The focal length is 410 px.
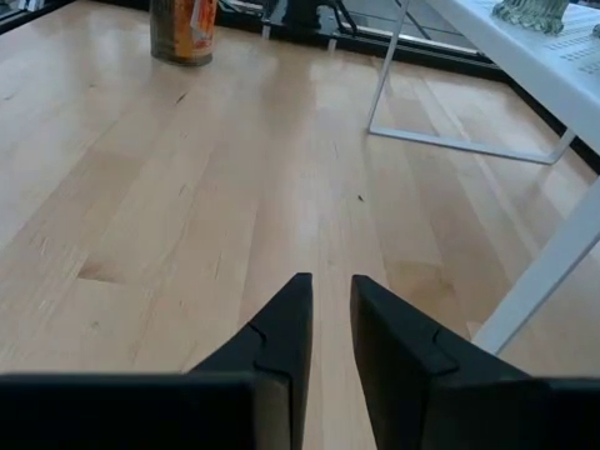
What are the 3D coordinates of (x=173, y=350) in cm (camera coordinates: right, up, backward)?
(-6.5, -6.4, -20.6)

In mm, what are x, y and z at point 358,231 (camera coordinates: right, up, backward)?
(44, -5, -308)

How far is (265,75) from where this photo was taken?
0.511 m

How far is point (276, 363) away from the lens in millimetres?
61

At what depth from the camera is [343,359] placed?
221 mm

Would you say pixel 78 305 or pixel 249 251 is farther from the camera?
pixel 249 251

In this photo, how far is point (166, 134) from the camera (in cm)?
36.5

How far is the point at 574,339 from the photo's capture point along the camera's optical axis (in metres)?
0.265

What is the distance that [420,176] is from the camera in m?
0.390

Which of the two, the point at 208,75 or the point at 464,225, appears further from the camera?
the point at 208,75

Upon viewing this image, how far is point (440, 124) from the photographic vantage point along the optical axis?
497mm

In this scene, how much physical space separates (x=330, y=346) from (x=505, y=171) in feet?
1.033

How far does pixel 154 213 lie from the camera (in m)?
0.282

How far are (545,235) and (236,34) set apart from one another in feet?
1.656

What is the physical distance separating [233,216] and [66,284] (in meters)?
0.115

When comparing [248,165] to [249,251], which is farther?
[248,165]

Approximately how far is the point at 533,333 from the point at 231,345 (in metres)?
0.258
